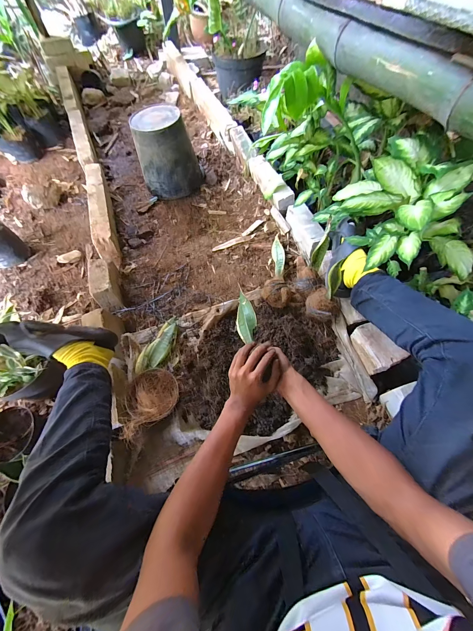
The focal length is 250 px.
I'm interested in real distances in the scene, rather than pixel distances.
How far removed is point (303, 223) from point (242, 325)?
61.8 cm

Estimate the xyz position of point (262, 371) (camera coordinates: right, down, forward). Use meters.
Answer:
(0.052, 0.111, 0.502)

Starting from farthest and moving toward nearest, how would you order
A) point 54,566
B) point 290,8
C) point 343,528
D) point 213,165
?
point 213,165, point 290,8, point 343,528, point 54,566

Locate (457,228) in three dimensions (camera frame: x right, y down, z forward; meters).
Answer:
(0.597, -0.235, 0.680)

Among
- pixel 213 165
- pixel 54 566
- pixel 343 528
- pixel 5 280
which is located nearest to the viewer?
pixel 54 566

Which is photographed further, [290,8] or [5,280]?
[5,280]

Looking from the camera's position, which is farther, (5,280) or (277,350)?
(5,280)

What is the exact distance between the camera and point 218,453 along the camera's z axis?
0.42m

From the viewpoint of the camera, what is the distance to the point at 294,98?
556 mm

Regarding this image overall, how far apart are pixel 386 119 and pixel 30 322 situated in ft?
4.10

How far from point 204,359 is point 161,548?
1.804ft

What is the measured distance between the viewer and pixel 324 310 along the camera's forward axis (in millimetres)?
843

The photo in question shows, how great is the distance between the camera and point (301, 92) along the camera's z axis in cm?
54.9

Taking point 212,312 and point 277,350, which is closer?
point 277,350

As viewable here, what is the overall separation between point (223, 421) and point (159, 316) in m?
0.62

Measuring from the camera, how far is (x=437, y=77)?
36.7 centimetres

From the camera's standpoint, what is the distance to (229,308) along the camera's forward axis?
3.193ft

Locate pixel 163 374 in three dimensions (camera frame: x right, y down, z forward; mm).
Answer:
(-211, 172, 734)

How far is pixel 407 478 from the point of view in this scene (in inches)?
14.50

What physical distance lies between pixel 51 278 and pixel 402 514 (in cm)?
137.9

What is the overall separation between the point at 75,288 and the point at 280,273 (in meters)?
0.90

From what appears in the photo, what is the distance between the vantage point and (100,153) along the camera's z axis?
1624mm

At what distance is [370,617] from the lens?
27.3cm
